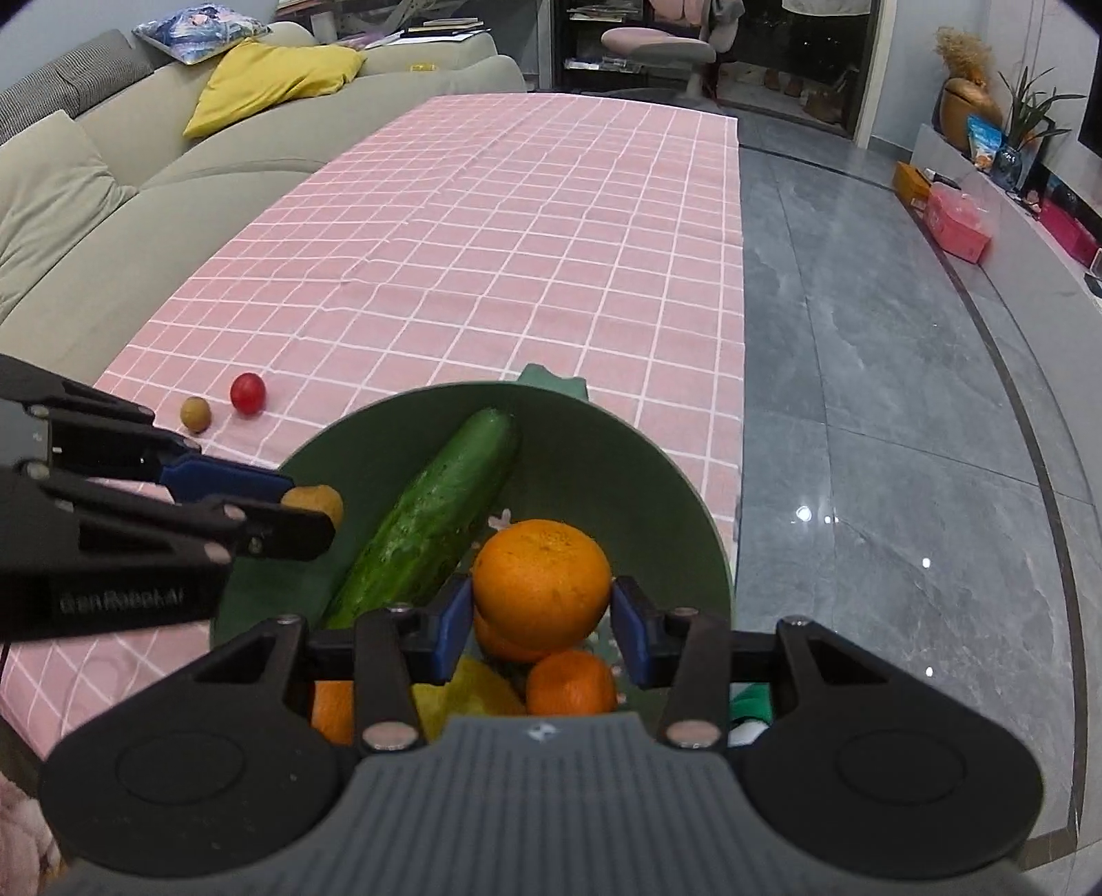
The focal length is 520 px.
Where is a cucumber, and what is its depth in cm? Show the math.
Location: (422, 540)
Endpoints: (395, 505), (463, 553)
Size in pixels = sqrt((463 - 395)^2 + (553 - 505)^2) = 83 px
True size: about 3.5 cm
Distance from the camera = focal length * true size / size in pixels = 520 * 3.5 / 83 = 21.9 cm
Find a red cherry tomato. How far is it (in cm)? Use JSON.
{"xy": [246, 393], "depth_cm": 32.1}
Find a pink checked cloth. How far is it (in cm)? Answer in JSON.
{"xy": [483, 238], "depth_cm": 45.9}
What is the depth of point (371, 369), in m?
0.35
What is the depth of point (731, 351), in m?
0.36
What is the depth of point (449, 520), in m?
0.21
